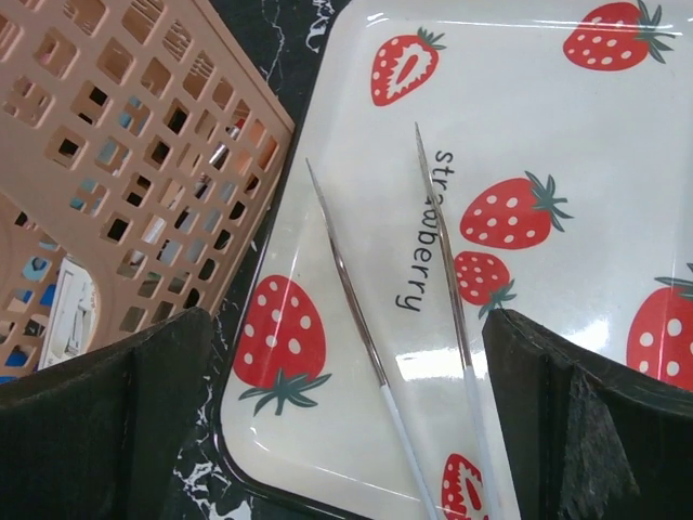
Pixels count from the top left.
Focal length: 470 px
<question>depth of the spot at pixel column 553, row 482
[inches]</question>
<answer>about 3.7 inches</answer>
<question>Along the viewing direction, how far away is the spot at pixel column 450, row 302? [inches]</question>
<answer>about 11.0 inches</answer>
<question>Distance, the spot at pixel column 450, row 302 to the spot at pixel column 53, row 449? [inches]</question>
<answer>about 9.1 inches</answer>
<question>Quick one: the spot at pixel column 53, row 449 or the spot at pixel column 510, row 246, which is farther out from the camera?</question>
<answer>the spot at pixel column 510, row 246</answer>
